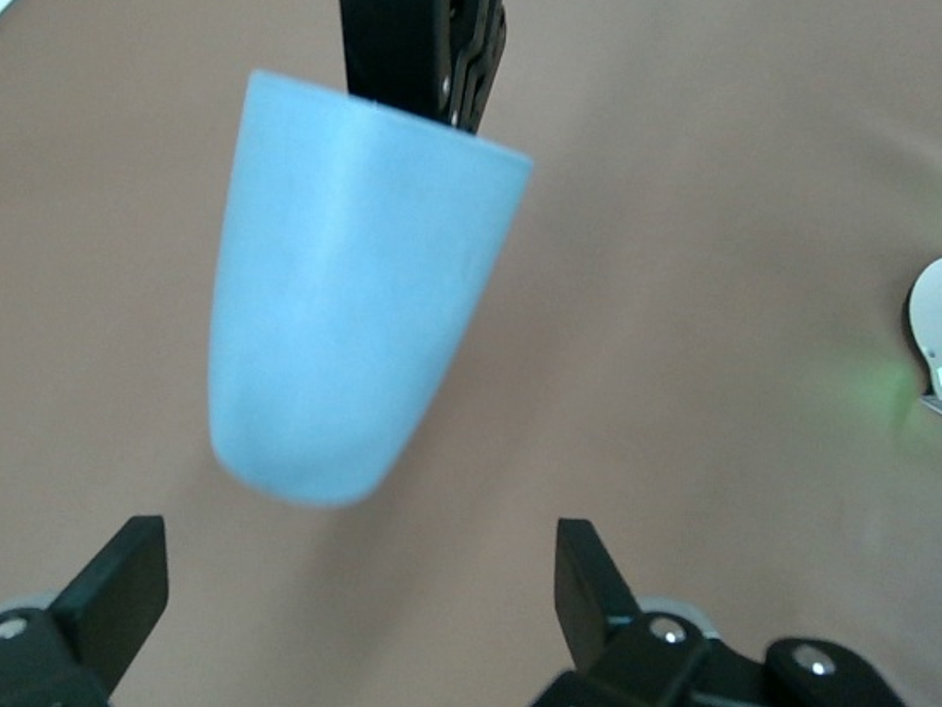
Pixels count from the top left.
fingertips to the small light blue plastic cup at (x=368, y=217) under 4 cm? True or false? False
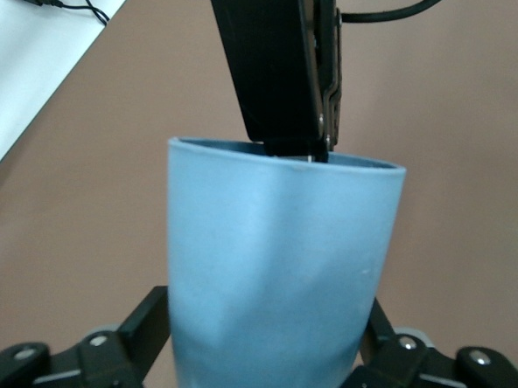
fingertips to the small light blue plastic cup under 3.7 cm? True or false? False
